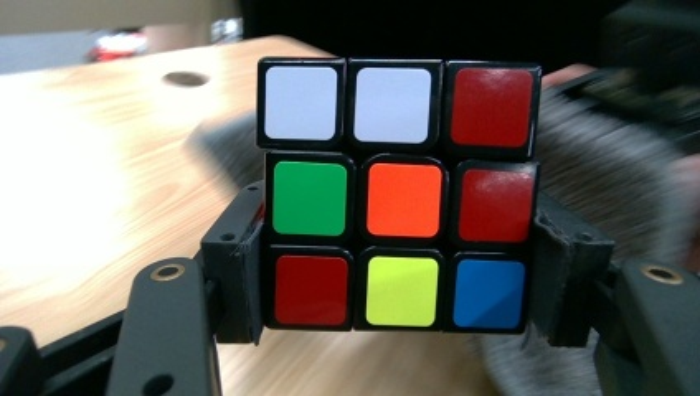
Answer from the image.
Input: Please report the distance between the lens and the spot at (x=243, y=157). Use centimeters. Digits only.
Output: 15.6
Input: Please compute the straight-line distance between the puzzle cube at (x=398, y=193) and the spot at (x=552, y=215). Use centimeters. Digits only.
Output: 3.6
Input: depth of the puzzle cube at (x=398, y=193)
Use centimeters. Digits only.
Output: 8.1
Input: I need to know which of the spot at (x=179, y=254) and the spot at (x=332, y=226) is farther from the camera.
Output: spot at (x=179, y=254)
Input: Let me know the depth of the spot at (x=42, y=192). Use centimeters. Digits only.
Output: 24.0
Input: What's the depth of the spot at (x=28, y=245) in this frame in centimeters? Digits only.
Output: 20.7
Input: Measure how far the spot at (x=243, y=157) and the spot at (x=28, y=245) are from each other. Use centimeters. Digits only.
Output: 15.6
